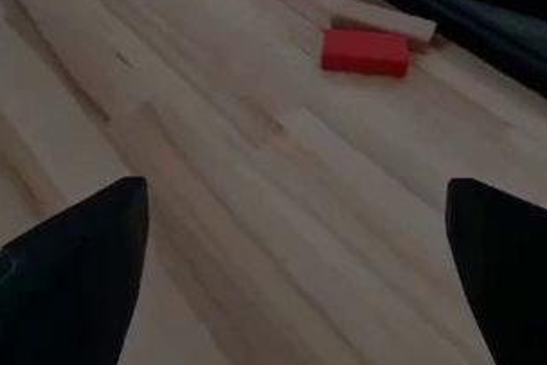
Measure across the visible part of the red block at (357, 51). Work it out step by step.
True span ≈ 5.9 cm
Opposite edges: (322, 49), (407, 55)
Span in the image = sqrt((407 - 322)^2 + (55 - 49)^2) = 85 px
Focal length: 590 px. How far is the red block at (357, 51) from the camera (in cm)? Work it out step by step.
Depth = focal length * true span / span in the image = 590 * 5.9 / 85 = 41.0 cm
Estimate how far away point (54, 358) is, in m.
0.067
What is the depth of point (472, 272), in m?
0.097
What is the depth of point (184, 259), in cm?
32.1
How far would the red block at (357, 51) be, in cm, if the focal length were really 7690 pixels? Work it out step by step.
Depth = focal length * true span / span in the image = 7690 * 5.9 / 85 = 533.8 cm
